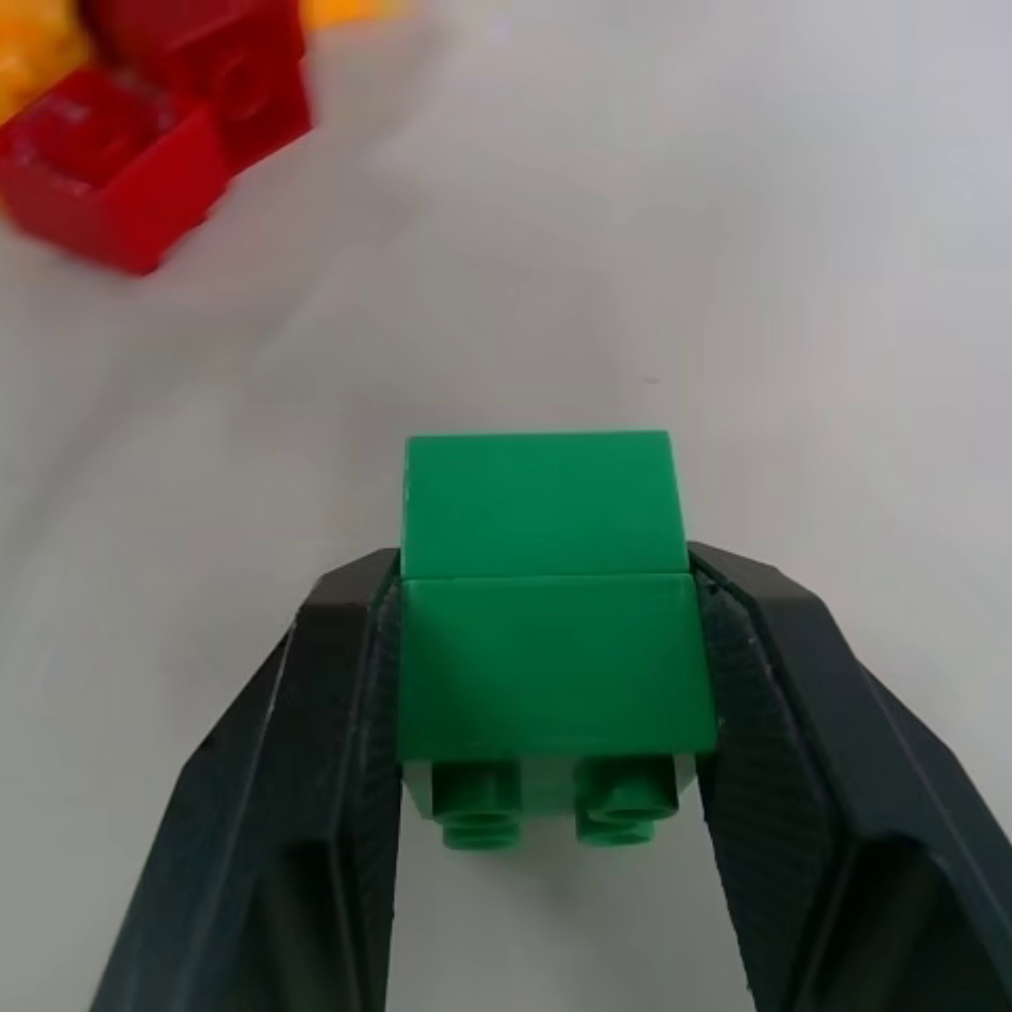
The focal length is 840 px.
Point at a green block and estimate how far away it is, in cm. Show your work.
Pixel: (547, 620)
Edges: (551, 432), (560, 811)
Span in the image = √((560 - 551)² + (811 - 432)²) = 379 px
Physical span ≈ 4.2 cm
Distance from the camera = focal length · physical span / span in the image = 840 · 4.2 / 379 = 9.3 cm
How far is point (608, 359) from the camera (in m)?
0.15
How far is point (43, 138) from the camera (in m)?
0.15
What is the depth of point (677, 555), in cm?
8.9
